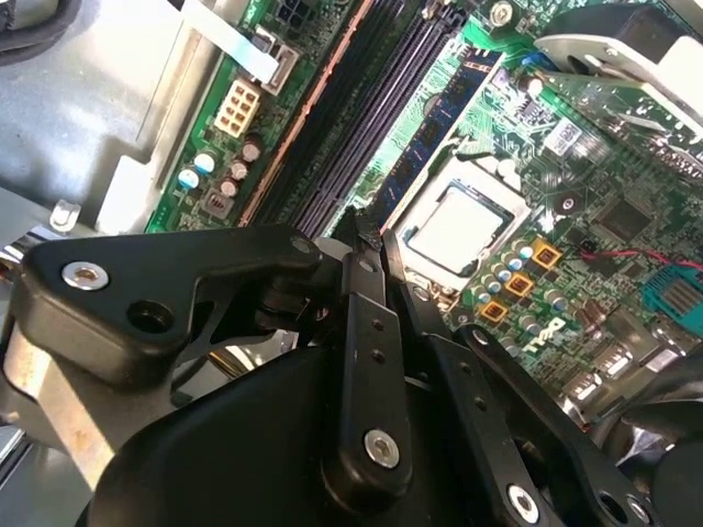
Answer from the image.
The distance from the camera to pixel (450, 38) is 16.0 centimeters.
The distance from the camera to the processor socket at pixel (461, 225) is 19.4 centimeters.
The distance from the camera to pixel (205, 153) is 17.3 centimeters.
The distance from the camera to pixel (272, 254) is 10.2 centimeters.
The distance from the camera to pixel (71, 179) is 19.8 centimeters.
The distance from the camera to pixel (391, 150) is 18.1 centimeters.
